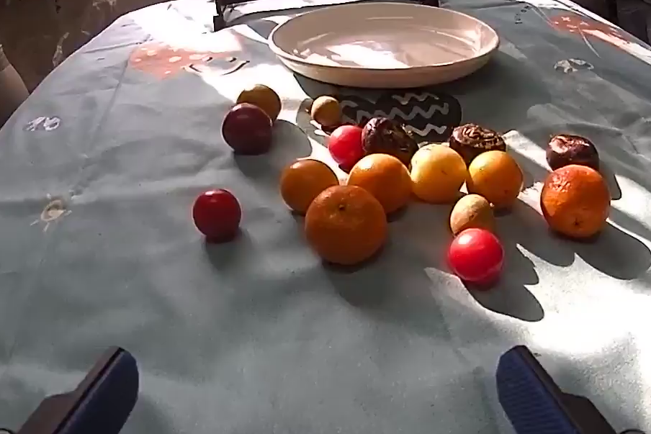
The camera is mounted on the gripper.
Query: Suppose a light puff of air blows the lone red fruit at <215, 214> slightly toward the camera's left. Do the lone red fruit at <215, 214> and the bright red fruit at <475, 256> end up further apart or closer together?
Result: Further apart
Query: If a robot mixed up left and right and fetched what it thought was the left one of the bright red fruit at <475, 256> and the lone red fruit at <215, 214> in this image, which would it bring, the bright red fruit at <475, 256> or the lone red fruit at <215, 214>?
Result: The bright red fruit
